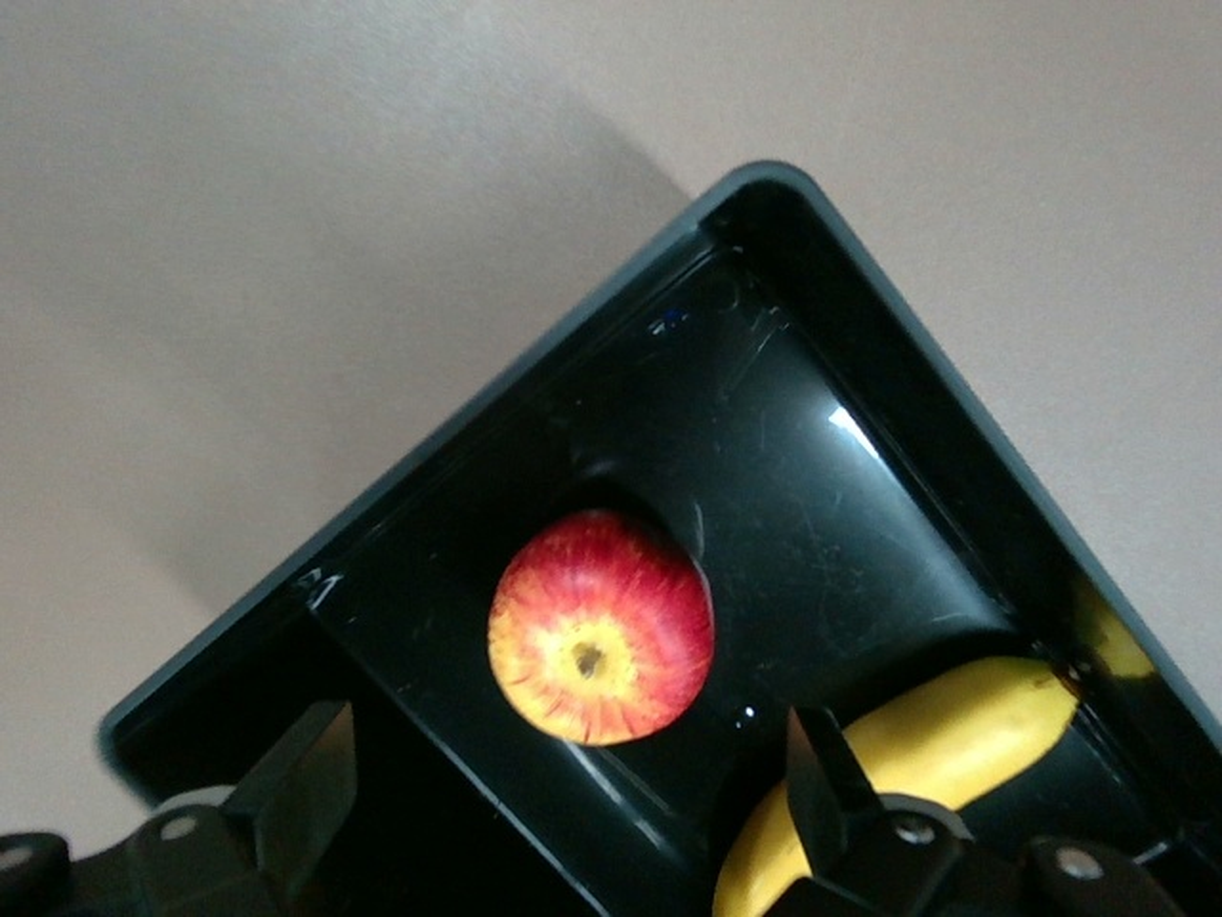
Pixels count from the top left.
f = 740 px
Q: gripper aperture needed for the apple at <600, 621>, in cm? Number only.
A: 7.0
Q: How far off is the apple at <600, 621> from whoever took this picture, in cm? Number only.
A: 22.2
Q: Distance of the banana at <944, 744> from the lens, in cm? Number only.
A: 25.8
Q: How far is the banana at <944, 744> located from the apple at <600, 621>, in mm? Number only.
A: 135
